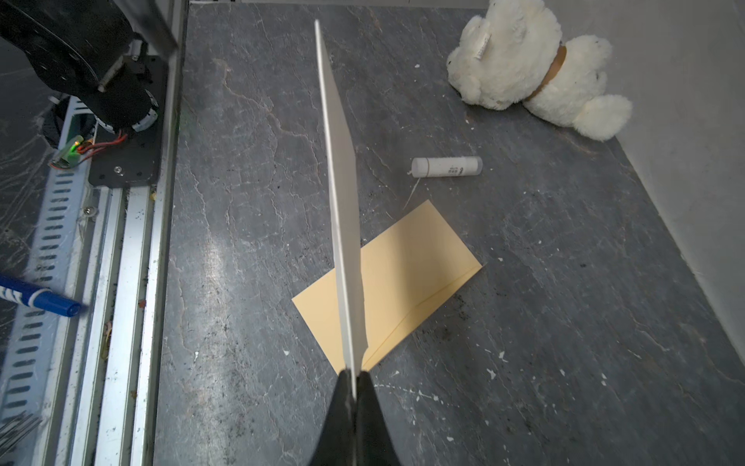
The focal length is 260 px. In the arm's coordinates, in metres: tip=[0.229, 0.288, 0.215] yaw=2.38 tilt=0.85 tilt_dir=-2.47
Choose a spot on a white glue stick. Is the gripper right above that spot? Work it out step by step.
White glue stick: pixel (430, 167)
Going straight down, the gripper lands at: (353, 382)
Gap right in the picture ≈ 0.135 m
Gap up in the picture ≈ 0.221 m
Picture right, in the arm's axes = (cos(yaw), sin(yaw)) = (cos(2.38), sin(2.38)) = (-0.724, 0.690)
Picture up, in the arm's axes = (-sin(yaw), cos(yaw)) = (-0.690, -0.724)
Move = gap right * picture right + gap up * picture up = 0.135 * (-0.724, 0.690) + 0.221 * (-0.690, -0.724) = (-0.250, -0.067) m
Goal = tip + move = (0.229, 0.288) + (-0.250, -0.067) = (-0.021, 0.221) m
Length of the move = sqrt((-0.250)^2 + (-0.067)^2) = 0.259 m
Lined up (within 0.02 m)? 0.259 >= 0.02, so no
